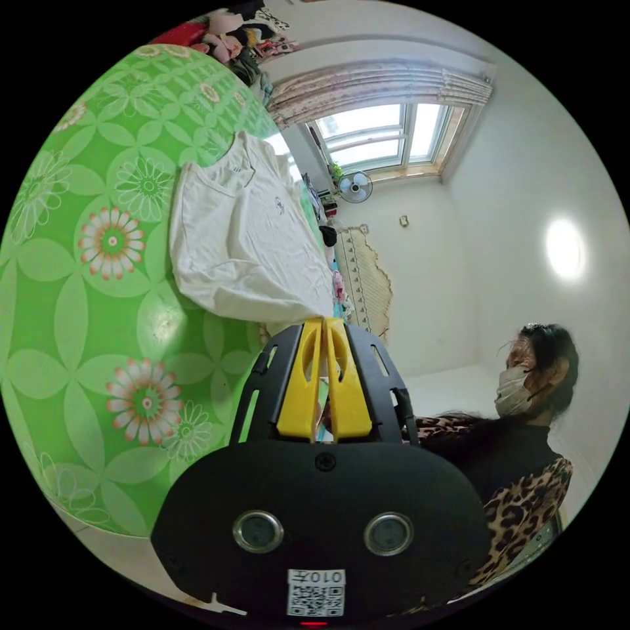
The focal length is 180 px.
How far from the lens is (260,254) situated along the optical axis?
368 mm

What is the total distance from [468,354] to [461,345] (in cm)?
25.1

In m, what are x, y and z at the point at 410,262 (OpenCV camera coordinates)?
(1.724, -1.076, 3.039)

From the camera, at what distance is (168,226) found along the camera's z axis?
16.3 centimetres

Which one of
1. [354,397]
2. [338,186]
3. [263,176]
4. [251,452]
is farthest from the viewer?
[338,186]

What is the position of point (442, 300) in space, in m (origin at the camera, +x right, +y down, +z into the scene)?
(2.308, -0.377, 2.909)

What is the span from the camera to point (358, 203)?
10.571 ft

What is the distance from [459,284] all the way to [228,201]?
3.773 meters

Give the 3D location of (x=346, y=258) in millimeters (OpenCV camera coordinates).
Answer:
(558, -1180, 3344)

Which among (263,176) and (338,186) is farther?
(338,186)

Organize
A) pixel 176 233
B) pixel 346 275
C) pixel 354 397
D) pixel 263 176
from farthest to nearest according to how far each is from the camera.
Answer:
1. pixel 346 275
2. pixel 263 176
3. pixel 176 233
4. pixel 354 397

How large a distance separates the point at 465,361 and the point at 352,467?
407.0cm

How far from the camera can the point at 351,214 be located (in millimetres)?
3306

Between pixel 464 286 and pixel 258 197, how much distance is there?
146.83 inches

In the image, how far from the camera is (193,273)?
194mm

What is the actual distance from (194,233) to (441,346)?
12.464 feet

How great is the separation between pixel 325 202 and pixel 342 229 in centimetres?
68.7

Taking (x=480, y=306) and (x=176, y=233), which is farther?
(x=480, y=306)

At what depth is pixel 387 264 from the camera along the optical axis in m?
3.182

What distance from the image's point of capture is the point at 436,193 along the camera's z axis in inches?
105.66

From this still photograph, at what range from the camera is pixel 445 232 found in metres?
2.747

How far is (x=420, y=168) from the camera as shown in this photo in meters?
2.551

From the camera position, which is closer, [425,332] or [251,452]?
[251,452]
